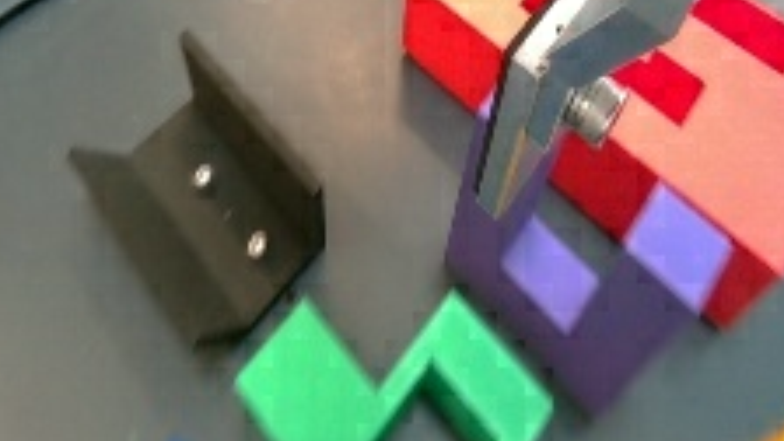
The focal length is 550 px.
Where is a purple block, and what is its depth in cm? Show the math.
Location: (670, 239)
Edges: (656, 272), (702, 220)
Apparent size = √((702 − 656)² + (272 − 220)²) = 69 px
Actual size ≈ 2.7 cm
Distance from the camera = focal length × actual size ÷ apparent size = 550 × 2.7 ÷ 69 = 21.5 cm
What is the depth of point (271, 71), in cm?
37.8
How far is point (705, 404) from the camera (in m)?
0.278
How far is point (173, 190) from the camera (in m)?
0.326
